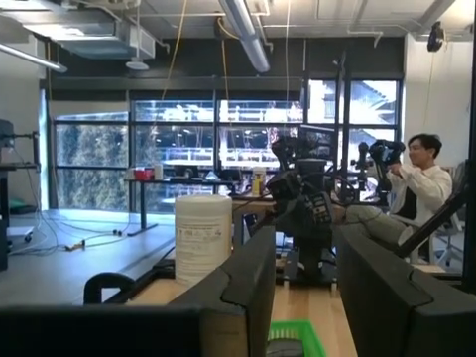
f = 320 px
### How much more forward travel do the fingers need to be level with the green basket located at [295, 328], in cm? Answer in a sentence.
Depth-wise, along the approach, the green basket located at [295, 328] lies in front of the fingers by 26.0 cm.

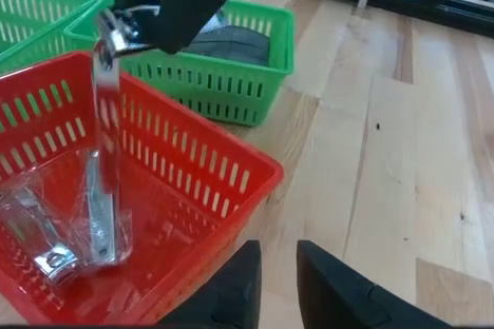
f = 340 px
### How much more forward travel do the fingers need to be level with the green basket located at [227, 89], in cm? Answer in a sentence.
Depth-wise, along the approach, the green basket located at [227, 89] lies in front of the fingers by 15.4 cm.

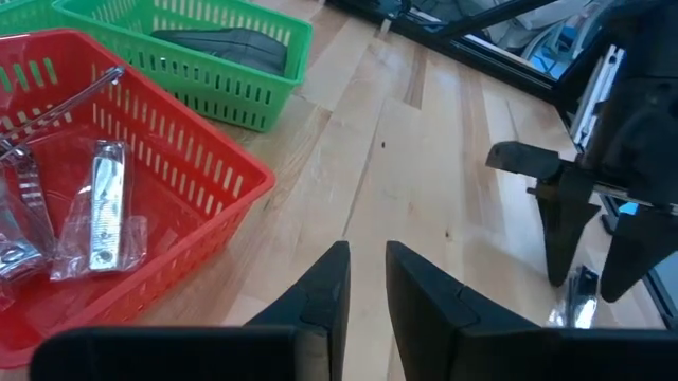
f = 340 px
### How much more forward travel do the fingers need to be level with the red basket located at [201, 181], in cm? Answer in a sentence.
Depth-wise, along the approach, the red basket located at [201, 181] lies in front of the fingers by 8.3 cm.

